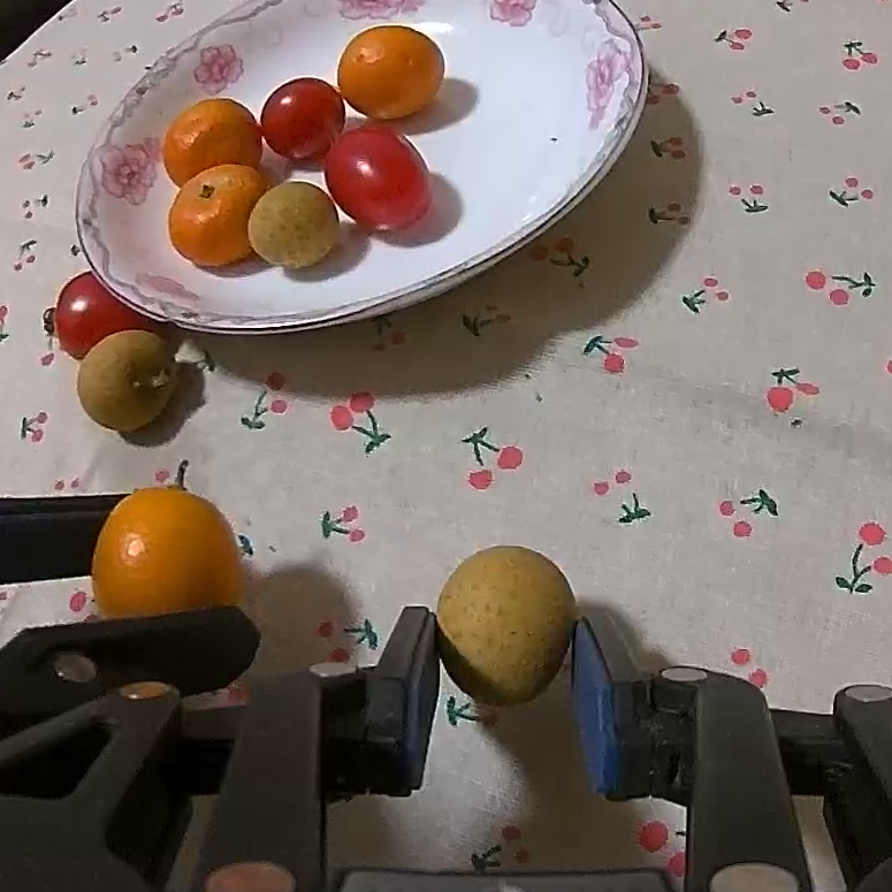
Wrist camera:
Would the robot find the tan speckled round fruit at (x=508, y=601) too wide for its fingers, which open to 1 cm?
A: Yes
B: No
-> A
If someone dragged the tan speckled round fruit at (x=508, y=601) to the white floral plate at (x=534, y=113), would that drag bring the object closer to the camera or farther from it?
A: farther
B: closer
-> A
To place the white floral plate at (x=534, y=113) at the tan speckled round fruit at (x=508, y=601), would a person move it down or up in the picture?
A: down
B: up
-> A
